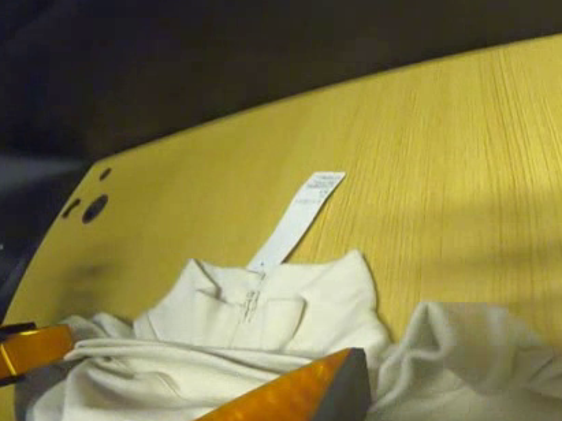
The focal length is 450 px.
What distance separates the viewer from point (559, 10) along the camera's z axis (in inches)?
12.43

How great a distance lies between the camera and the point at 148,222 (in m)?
0.48

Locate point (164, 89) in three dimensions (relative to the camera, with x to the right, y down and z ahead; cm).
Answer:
(-15.6, -15.9, 52.1)

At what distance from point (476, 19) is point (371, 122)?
0.16 m

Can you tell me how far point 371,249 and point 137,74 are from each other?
1.276ft

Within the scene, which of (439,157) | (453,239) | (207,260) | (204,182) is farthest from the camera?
(204,182)

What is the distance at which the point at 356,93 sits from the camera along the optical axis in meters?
0.43

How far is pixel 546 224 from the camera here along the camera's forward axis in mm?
218

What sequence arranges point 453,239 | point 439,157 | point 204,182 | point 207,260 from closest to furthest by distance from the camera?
point 453,239
point 439,157
point 207,260
point 204,182

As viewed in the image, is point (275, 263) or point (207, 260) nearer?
point (275, 263)

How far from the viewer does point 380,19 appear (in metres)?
0.38

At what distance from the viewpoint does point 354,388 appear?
0.439ft

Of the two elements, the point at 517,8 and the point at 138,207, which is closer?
the point at 517,8

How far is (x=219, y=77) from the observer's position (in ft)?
1.60

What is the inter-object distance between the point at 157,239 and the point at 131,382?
17.2cm

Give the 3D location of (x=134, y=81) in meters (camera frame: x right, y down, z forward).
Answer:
(-0.197, -0.168, 0.512)

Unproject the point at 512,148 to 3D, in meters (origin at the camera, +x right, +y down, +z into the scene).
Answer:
(0.159, -0.049, 0.271)

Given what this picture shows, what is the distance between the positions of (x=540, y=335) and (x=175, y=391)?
0.24 metres

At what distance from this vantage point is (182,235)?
420 millimetres

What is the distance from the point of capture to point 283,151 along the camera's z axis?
42.0 cm

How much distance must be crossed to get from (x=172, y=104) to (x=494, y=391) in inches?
19.80

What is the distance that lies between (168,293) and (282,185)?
0.14m

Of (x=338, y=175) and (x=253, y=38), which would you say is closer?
(x=338, y=175)
